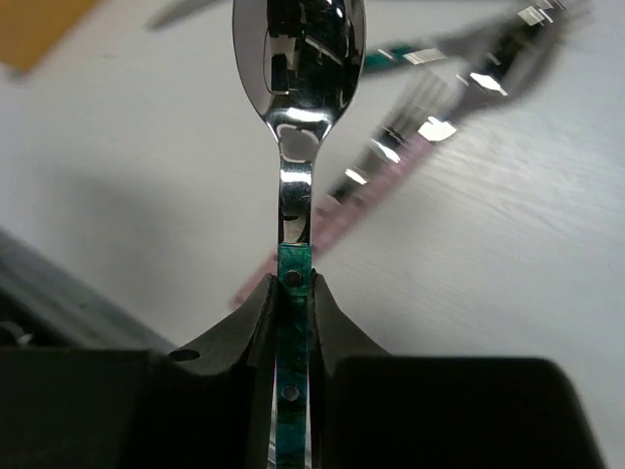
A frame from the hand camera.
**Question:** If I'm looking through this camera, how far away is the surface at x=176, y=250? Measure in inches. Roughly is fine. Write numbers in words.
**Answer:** Thirteen inches.

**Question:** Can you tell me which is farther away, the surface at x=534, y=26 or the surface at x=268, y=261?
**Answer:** The surface at x=268, y=261.

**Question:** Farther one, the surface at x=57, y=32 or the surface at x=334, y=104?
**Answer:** The surface at x=57, y=32.

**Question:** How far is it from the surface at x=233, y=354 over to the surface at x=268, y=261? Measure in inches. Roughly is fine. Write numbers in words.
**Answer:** Eight inches.

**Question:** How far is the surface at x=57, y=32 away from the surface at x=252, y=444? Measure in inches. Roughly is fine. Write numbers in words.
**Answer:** Eighteen inches.

